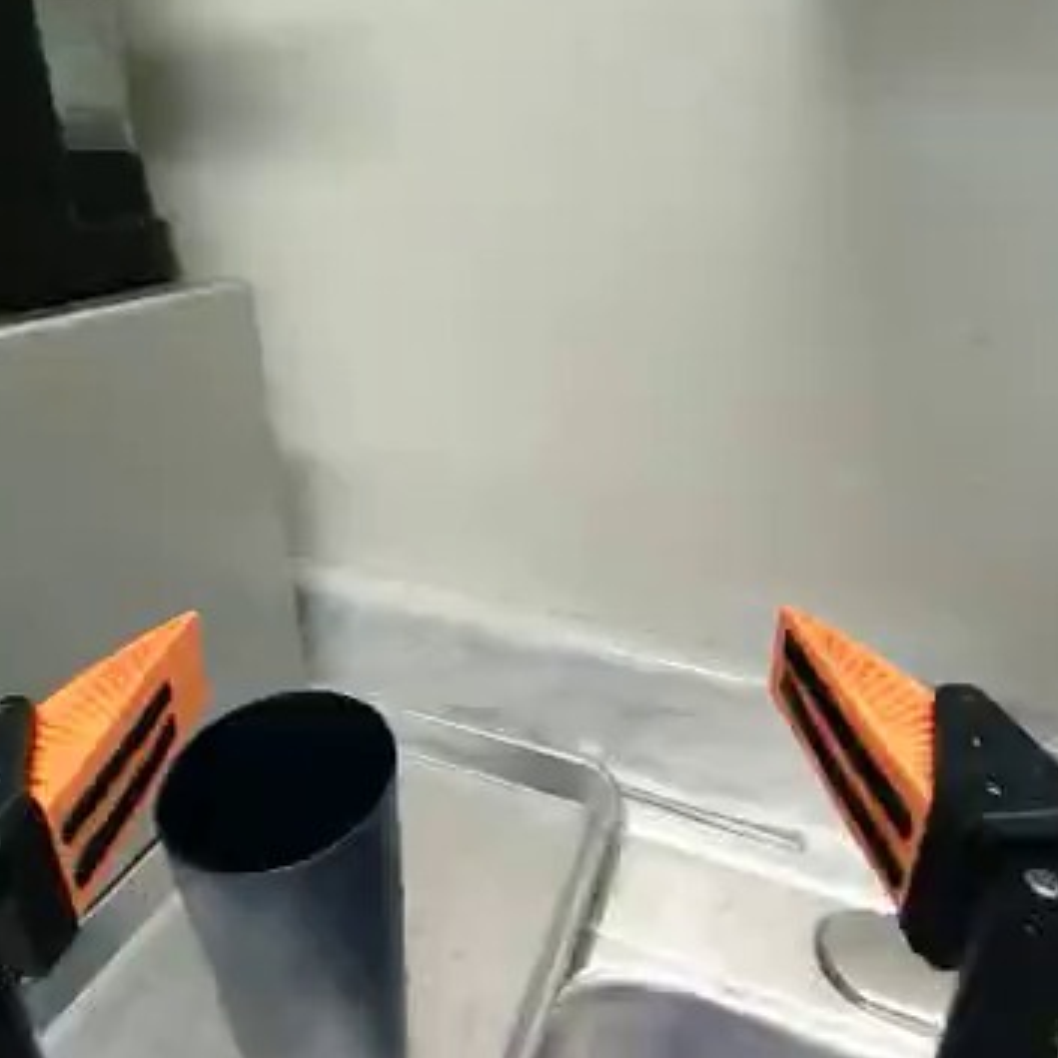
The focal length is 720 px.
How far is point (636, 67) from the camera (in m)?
0.363
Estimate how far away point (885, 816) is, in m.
0.128
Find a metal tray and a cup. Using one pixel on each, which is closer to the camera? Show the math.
Metal tray: pixel (511, 825), depth ~ 44.4 cm
Cup: pixel (280, 795), depth ~ 31.2 cm
Comparison: 31.2 < 44.4
Closer to the camera: cup
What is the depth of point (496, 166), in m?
0.408
